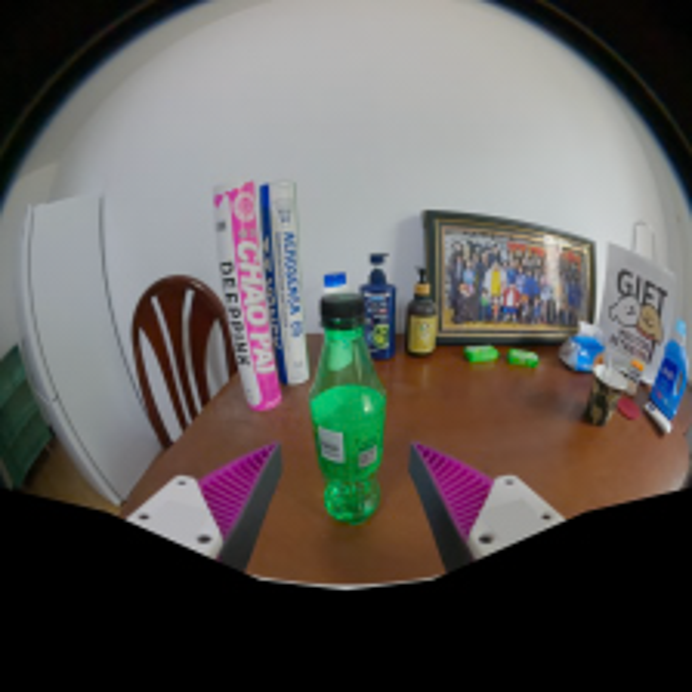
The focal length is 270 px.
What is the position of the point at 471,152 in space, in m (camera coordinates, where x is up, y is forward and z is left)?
(0.545, 0.555, -0.354)

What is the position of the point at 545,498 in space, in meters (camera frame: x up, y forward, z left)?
(-0.204, 0.234, -0.264)

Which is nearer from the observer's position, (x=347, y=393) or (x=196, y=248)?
(x=347, y=393)

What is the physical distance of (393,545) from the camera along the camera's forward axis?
229 mm

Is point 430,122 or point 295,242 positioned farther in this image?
point 430,122

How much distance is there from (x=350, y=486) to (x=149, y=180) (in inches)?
43.17

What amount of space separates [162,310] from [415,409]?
2.431 feet

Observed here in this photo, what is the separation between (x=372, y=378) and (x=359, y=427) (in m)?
0.038

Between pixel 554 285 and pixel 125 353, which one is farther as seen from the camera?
pixel 125 353

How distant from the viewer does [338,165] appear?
61.1cm

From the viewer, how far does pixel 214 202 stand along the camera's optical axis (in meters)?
0.326

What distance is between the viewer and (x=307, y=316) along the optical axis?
2.585ft

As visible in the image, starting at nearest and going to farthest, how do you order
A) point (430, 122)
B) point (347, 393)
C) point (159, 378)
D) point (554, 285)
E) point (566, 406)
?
point (347, 393), point (566, 406), point (430, 122), point (554, 285), point (159, 378)

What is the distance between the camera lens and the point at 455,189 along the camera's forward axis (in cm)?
60.8

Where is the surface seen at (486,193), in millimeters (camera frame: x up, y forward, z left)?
(430, 598, -397)

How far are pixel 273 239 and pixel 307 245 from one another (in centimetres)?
29.1

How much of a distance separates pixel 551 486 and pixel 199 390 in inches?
35.43

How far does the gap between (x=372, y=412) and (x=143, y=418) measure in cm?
138.8

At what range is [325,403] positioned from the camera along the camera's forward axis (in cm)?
19.2

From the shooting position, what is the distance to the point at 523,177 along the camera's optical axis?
0.554 metres

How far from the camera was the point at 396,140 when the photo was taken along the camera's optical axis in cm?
56.7

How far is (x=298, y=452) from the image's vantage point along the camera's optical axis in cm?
37.5

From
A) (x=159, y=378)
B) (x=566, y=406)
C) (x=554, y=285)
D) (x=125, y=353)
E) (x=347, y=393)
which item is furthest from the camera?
(x=125, y=353)
